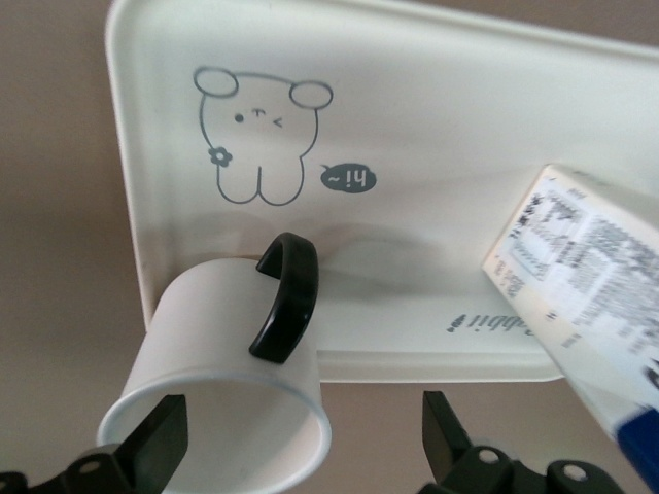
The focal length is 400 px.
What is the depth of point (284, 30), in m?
0.16
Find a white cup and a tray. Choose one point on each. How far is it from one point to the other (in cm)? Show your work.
White cup: at (259, 431), depth: about 20.5 cm
Tray: at (383, 131), depth: about 19.0 cm
Offset in the image plane: about 16.3 cm
Depth offset = 20.5 - 19.0 = 1.5 cm
Distance = sqrt(offset in the image plane^2 + depth offset^2) = sqrt(16.3^2 + 1.5^2) = 16.4 cm
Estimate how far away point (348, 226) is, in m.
0.22
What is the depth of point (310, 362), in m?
0.18
